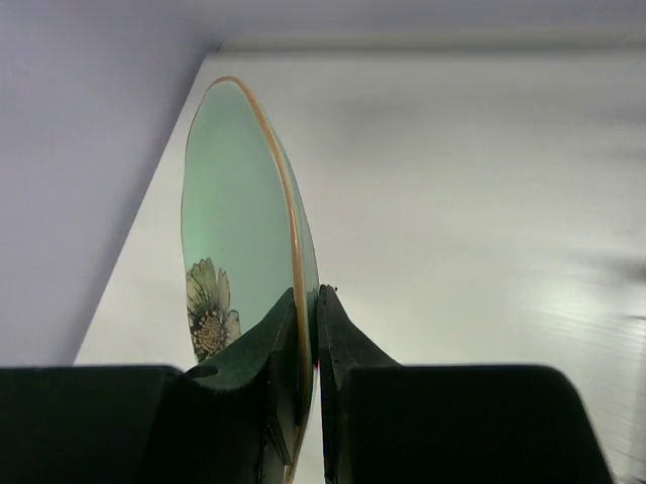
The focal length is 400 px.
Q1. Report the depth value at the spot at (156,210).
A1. 61.6 centimeters.

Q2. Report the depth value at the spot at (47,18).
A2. 49.7 centimeters.

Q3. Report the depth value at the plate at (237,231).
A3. 19.7 centimeters.

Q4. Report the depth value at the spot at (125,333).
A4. 56.5 centimeters.

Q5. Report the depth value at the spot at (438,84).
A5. 48.7 centimeters.

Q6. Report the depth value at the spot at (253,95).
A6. 61.1 centimeters.

